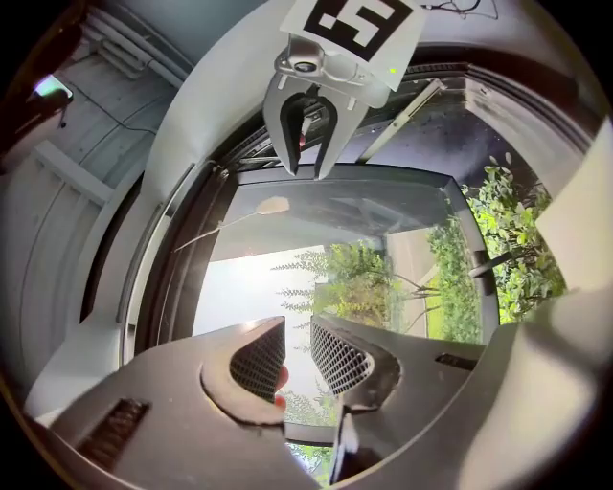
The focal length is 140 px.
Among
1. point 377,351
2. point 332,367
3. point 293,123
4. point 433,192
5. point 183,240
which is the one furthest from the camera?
point 433,192

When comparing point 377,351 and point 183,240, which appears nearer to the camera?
point 377,351

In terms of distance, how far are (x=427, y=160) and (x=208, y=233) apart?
0.729 meters

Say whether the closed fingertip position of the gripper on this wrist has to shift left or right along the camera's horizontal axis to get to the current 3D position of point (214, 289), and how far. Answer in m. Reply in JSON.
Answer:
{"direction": "left", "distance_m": 0.230}

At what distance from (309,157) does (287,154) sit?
0.311 m

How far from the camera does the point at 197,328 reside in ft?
0.887

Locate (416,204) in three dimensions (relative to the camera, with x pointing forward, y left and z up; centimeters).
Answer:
(37.2, -34.2, 12.6)

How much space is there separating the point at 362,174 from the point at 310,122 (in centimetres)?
21.3

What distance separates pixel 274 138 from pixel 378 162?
38.8 cm

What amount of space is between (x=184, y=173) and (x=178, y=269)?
387 mm

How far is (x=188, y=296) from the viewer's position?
281 millimetres

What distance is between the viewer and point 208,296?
0.305 metres

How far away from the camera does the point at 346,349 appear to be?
0.213ft

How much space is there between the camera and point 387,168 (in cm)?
37.5

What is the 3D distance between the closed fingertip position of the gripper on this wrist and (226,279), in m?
0.293

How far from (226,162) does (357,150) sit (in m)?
0.409

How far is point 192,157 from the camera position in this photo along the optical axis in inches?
16.79

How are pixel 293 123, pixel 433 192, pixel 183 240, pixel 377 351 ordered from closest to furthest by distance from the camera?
1. pixel 377 351
2. pixel 293 123
3. pixel 183 240
4. pixel 433 192

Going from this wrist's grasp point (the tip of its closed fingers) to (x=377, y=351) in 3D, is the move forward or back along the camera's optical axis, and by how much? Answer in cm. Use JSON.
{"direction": "back", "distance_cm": 5.9}

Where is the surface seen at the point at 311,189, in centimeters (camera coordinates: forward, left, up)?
(43.3, -2.1, 17.2)

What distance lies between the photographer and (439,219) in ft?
1.155

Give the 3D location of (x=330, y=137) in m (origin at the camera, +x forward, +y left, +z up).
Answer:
(0.126, -0.026, 0.110)

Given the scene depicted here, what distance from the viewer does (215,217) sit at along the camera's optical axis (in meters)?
0.380

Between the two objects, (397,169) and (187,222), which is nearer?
(187,222)

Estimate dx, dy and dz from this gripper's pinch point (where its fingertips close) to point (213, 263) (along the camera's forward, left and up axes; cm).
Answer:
(23.4, 25.0, 0.4)

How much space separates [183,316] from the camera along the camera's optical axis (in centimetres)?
25.9

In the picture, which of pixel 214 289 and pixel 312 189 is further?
pixel 312 189
